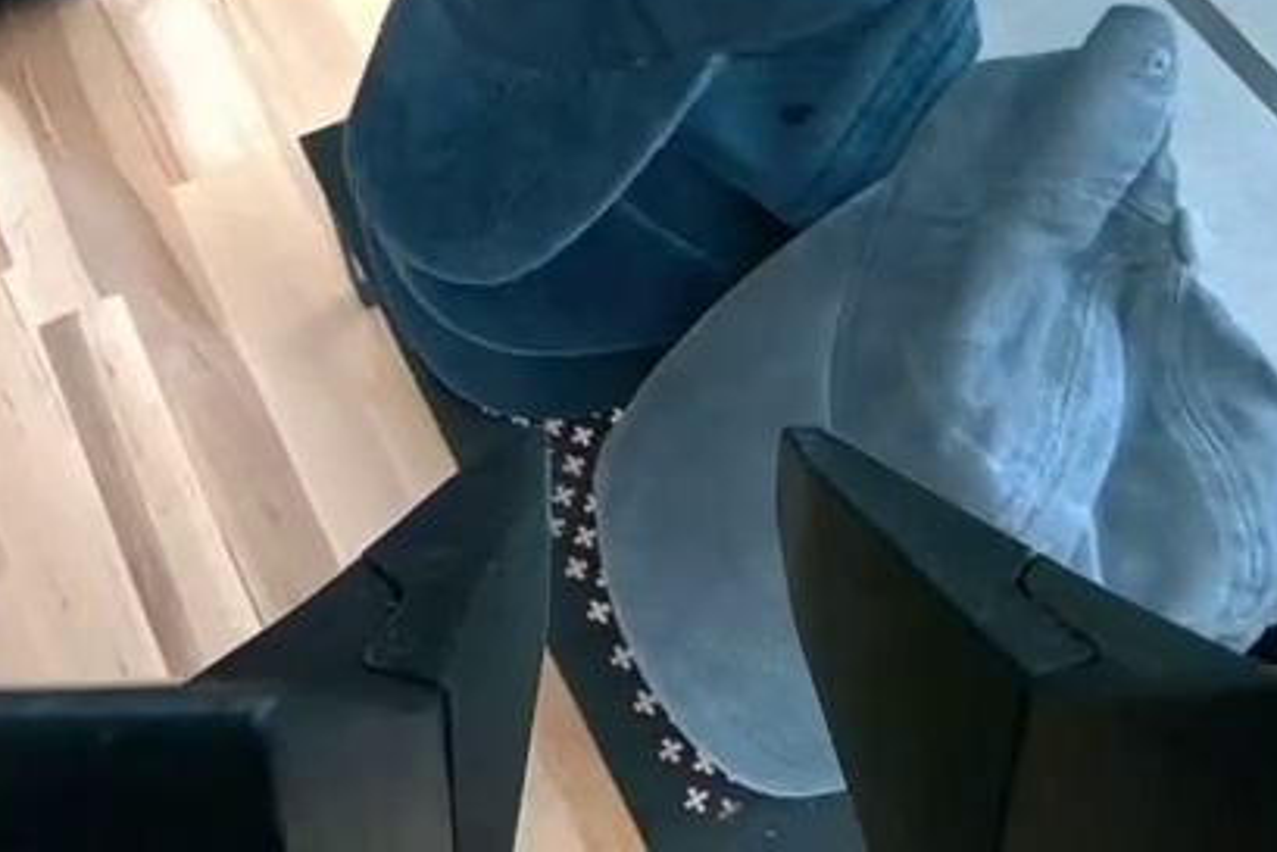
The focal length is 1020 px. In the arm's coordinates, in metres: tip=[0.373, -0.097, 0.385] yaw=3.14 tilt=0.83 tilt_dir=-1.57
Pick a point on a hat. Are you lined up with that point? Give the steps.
Hat: pixel (981, 326)
Spot straight below the gripper: (612, 695)
Gap right in the picture ≈ 0.086 m
Gap up in the picture ≈ 0.072 m
Picture right, in the arm's axes = (cos(yaw), sin(yaw)) = (cos(3.14), sin(3.14)) = (-1.000, 0.002)
Picture up, in the arm's axes = (-sin(yaw), cos(yaw)) = (-0.002, -1.000)
Move = gap right × picture right + gap up × picture up = 0.086 × (-1.000, 0.002) + 0.072 × (-0.002, -1.000) = (-0.086, -0.072) m
New position = tip + move = (0.373, -0.097) + (-0.086, -0.072) = (0.287, -0.169) m
Distance to move = √((-0.086)² + (-0.072)²) = 0.112 m
Lined up (within 0.02 m)? 0.112 ≥ 0.02, so no
